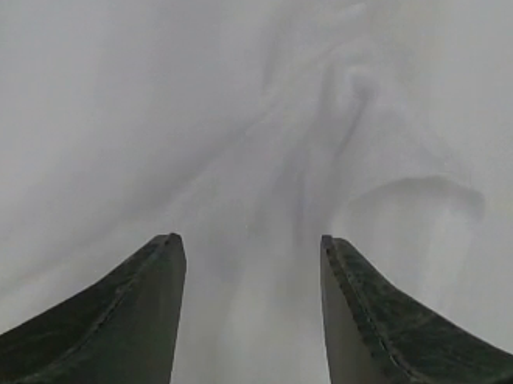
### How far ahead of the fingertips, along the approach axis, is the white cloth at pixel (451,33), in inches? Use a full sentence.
Ignoring sideways offset, the white cloth at pixel (451,33) is ahead of the fingertips along the gripper's pointing direction by 2.9 in.

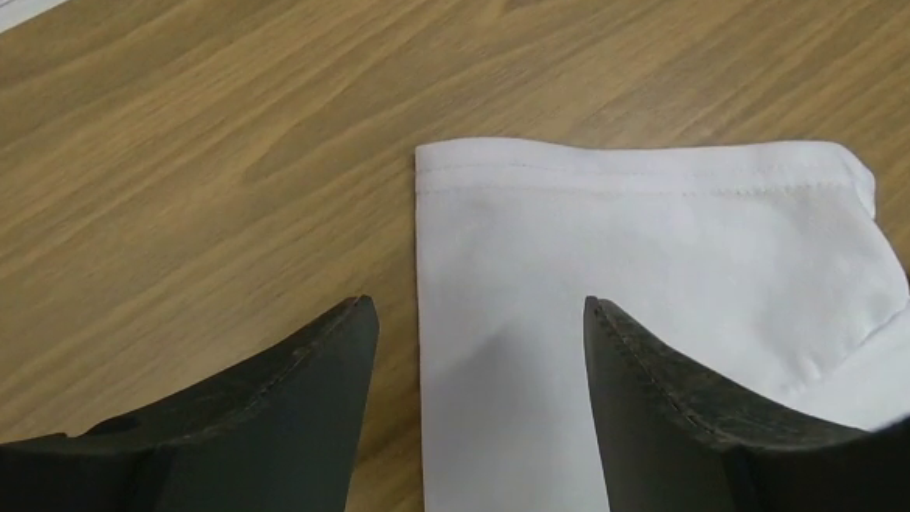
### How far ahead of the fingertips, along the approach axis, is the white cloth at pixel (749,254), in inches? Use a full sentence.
Ignoring sideways offset, the white cloth at pixel (749,254) is ahead of the fingertips along the gripper's pointing direction by 1.6 in.

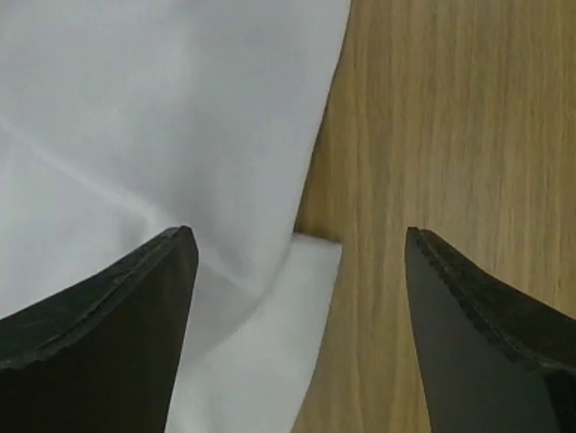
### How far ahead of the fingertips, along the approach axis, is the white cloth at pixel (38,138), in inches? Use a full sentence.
Ignoring sideways offset, the white cloth at pixel (38,138) is ahead of the fingertips along the gripper's pointing direction by 2.5 in.

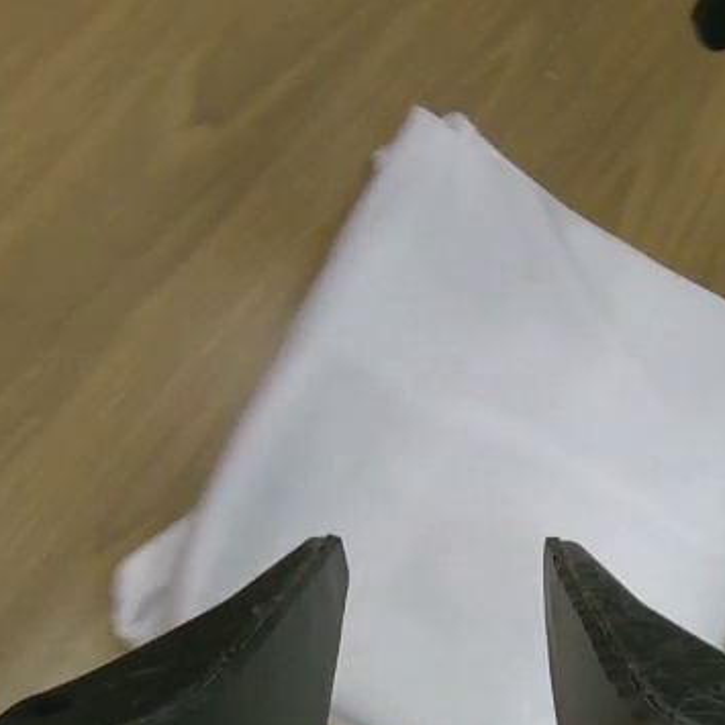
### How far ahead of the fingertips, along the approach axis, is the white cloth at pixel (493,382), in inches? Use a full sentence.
Ignoring sideways offset, the white cloth at pixel (493,382) is ahead of the fingertips along the gripper's pointing direction by 5.0 in.

